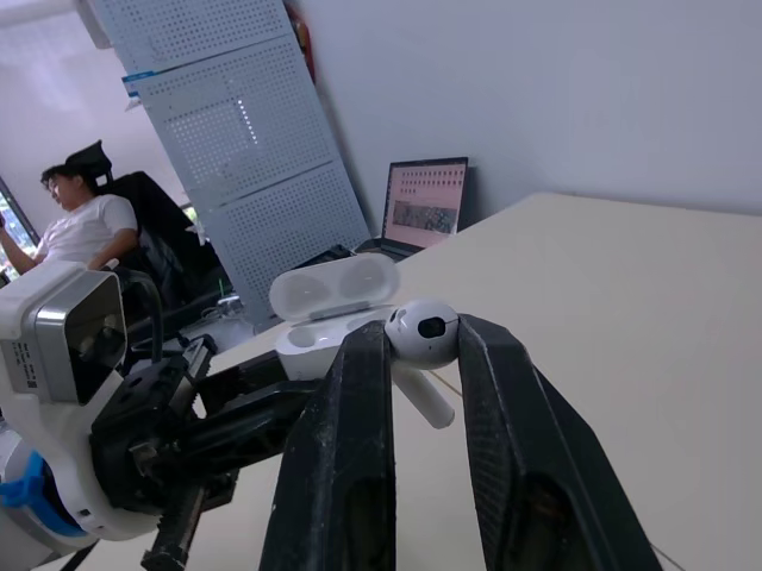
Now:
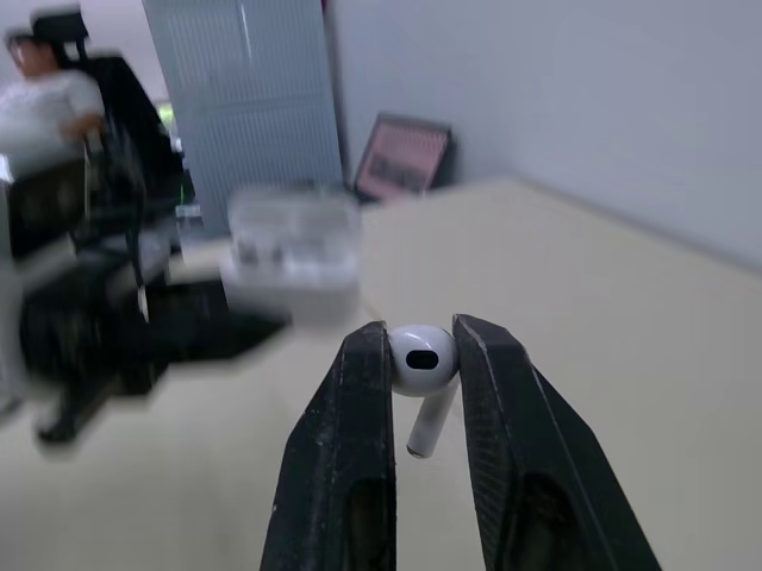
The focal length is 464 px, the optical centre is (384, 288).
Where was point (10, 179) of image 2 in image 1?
moved
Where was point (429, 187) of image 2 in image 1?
[458, 222]
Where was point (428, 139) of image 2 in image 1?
[446, 175]
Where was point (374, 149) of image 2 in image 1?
[394, 199]
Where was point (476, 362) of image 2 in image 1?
on the gripper
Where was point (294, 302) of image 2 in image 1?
hidden
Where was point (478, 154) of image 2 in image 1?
[501, 177]
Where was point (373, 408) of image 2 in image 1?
on the gripper
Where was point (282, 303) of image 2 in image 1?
hidden
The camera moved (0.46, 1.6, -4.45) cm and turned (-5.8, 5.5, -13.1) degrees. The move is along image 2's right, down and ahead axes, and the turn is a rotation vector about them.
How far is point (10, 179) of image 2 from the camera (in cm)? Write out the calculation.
Same point in image 1: it moved, so can't triangulate
Depth by eye: about 15.8 cm
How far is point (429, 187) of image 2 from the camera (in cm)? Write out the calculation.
Same point in image 1: (458, 222)
Lens distortion: small
Corrected for the turn = (458, 222) rotated by (5.8, -5.5, 13.1) degrees = (433, 188)
Parallax in x = 433 - 429 = 4 px, too small to triangulate
Depth by eye: about 97.9 cm
